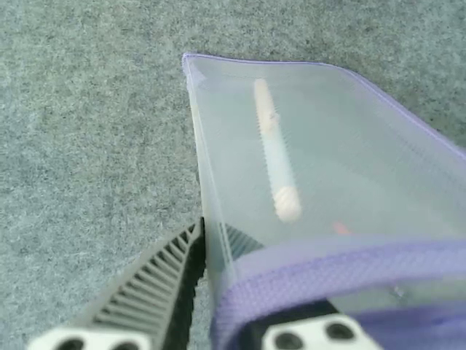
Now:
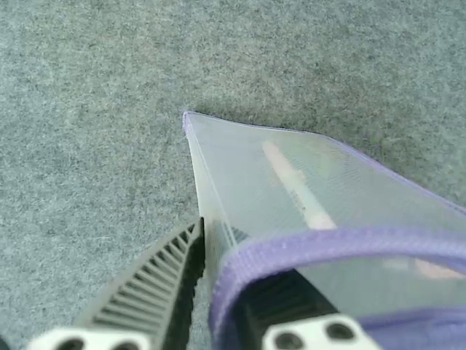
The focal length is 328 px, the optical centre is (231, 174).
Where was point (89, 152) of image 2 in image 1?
[57, 160]
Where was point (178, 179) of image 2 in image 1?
[159, 183]
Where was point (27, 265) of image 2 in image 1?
[1, 288]
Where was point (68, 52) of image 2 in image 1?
[24, 47]
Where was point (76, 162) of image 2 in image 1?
[45, 171]
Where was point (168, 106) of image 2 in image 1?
[142, 101]
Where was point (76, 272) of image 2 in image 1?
[54, 292]
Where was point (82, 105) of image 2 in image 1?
[45, 107]
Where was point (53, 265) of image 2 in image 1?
[29, 287]
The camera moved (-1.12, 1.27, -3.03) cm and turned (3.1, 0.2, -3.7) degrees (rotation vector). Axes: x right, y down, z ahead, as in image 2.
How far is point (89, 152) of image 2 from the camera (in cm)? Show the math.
Same point in image 1: (57, 160)
Lens distortion: small
With the camera's turn undone = (57, 160) rotated by (-3.1, -0.2, 3.7) degrees = (57, 166)
Disparity in x = 57 - 89 = -32 px
Pixels from centre = 57 - 231 = -174 px
Depth = (focal length * move right - pixels from centre * move ahead) / disparity = (328 * (-1.12) - (-174) * (-3.03)) / (-32) = (-367.36 - 527.22) / (-32) = -894.58 / (-32) = 28.0 cm
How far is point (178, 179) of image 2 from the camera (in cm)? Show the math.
Same point in image 1: (159, 183)
Lens distortion: small
With the camera's turn undone = (159, 183) rotated by (-3.1, -0.2, 3.7) degrees = (157, 196)
Disparity in x = 157 - 178 = -21 px
Pixels from centre = 157 - 231 = -74 px
Depth = (focal length * move right - pixels from centre * move ahead) / disparity = (328 * (-1.12) - (-74) * (-3.03)) / (-21) = (-367.36 - 224.22) / (-21) = -591.58 / (-21) = 28.2 cm
